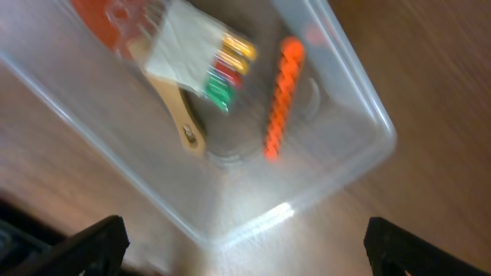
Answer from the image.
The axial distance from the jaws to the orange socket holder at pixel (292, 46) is 176 millimetres.
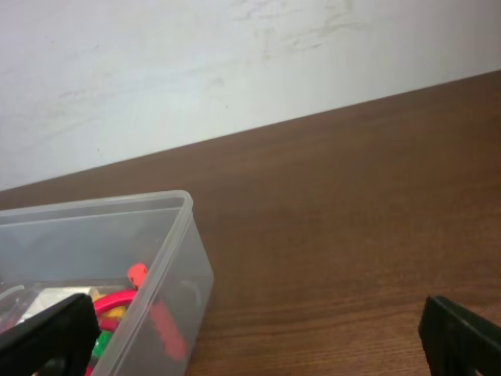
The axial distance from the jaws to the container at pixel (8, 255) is 246 millimetres.
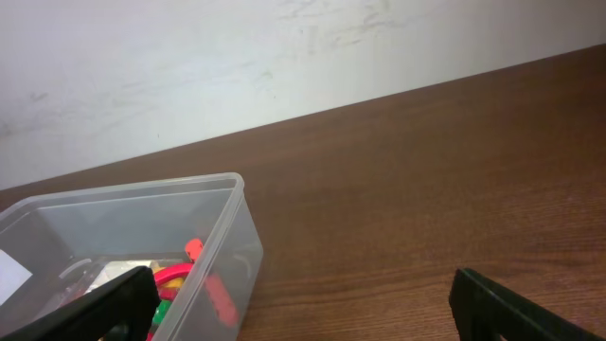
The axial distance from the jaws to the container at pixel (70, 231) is 248 millimetres.
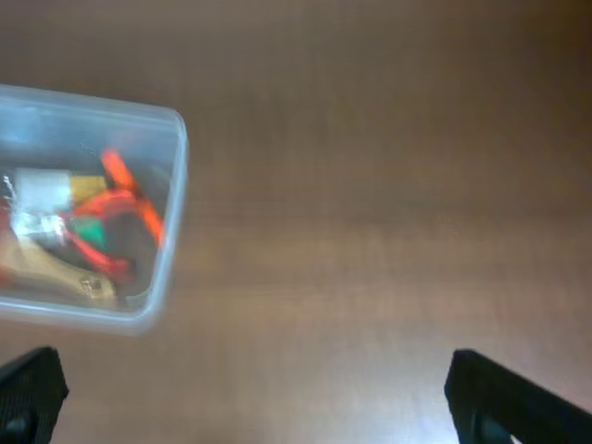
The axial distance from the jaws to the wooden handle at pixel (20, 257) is 273 millimetres.
